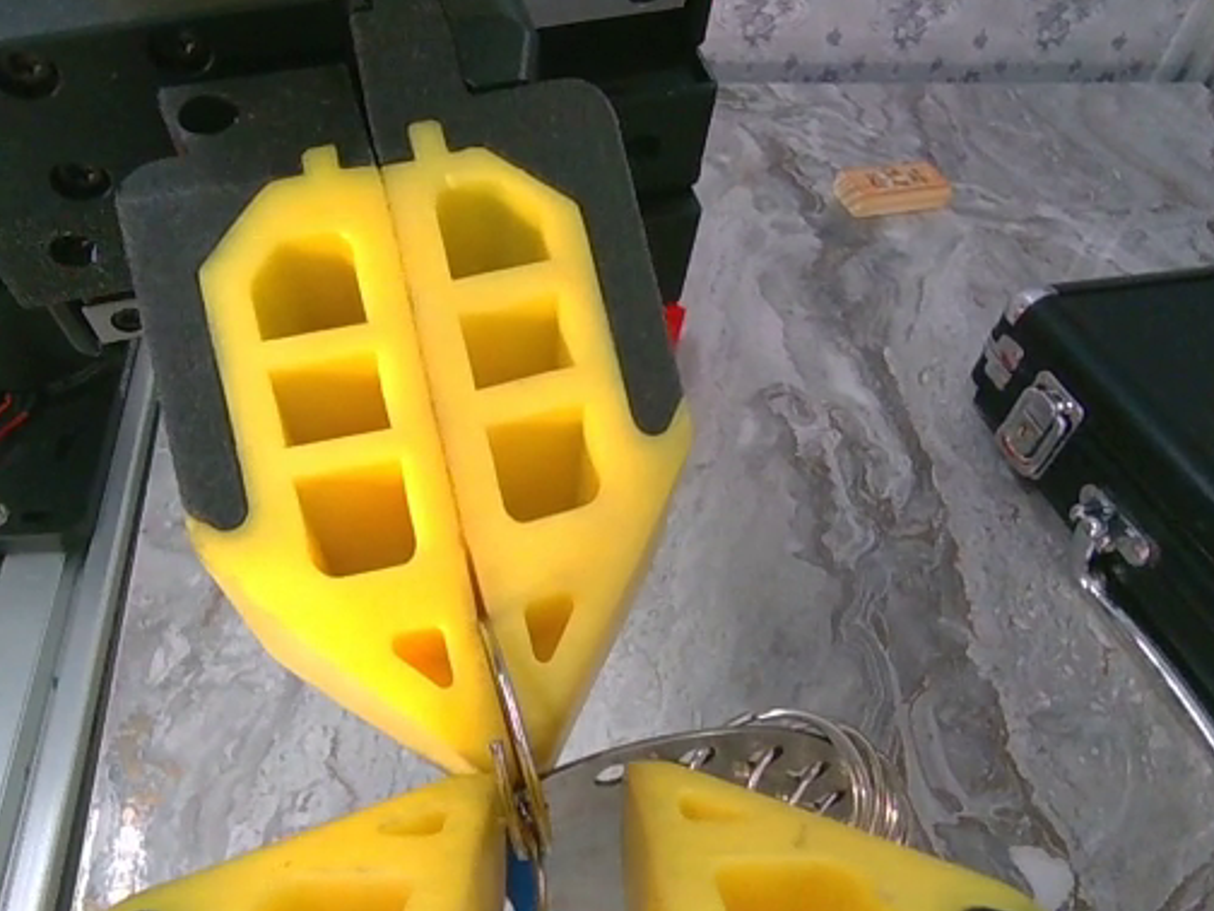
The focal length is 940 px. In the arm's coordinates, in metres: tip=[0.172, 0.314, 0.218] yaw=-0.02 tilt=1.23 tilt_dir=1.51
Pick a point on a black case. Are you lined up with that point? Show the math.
Black case: at (1154, 401)
Spot straight below the gripper: (565, 812)
Error right in the image ~ 0.234 m
Error up in the image ~ 0.214 m
Image right, in the arm's axes = (cos(yaw), sin(yaw)) = (cos(-0.02), sin(-0.02)) = (1.000, -0.020)
Image up, in the arm's axes = (-sin(yaw), cos(yaw)) = (0.020, 1.000)
Move = error right * image right + error up * image up = 0.234 * (1.000, -0.020) + 0.214 * (0.020, 1.000) = (0.238, 0.209) m
New position = tip + move = (0.172, 0.314) + (0.238, 0.209) = (0.410, 0.523) m
Length of the move = sqrt(0.238**2 + 0.209**2) = 0.317 m
Lined up (within 0.02 m)? 0.317 >= 0.02, so no
